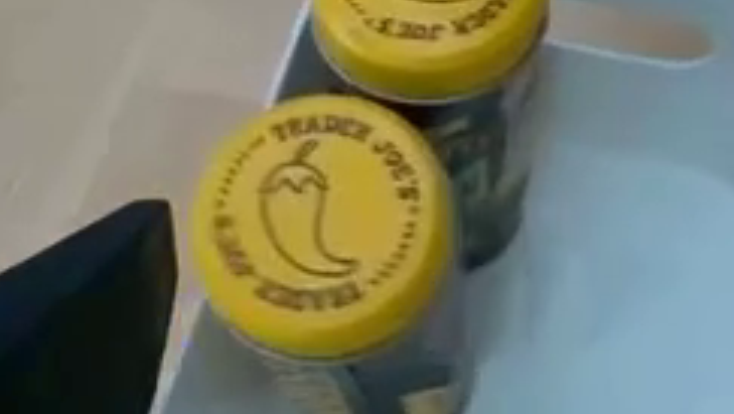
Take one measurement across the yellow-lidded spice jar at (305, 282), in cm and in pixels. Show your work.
Actual size: about 4.4 cm
Endpoints: (208, 294), (454, 265)
Size in the image = sqrt((454 - 208)^2 + (294 - 265)^2) = 248 px
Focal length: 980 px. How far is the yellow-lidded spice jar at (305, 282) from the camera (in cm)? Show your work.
Distance = focal length * actual size / size in the image = 980 * 4.4 / 248 = 17.4 cm
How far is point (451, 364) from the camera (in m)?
0.23
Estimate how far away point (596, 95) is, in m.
0.28
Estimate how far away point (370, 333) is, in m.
0.17
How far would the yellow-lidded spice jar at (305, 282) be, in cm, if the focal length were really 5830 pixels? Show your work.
Distance = focal length * actual size / size in the image = 5830 * 4.4 / 248 = 103.4 cm
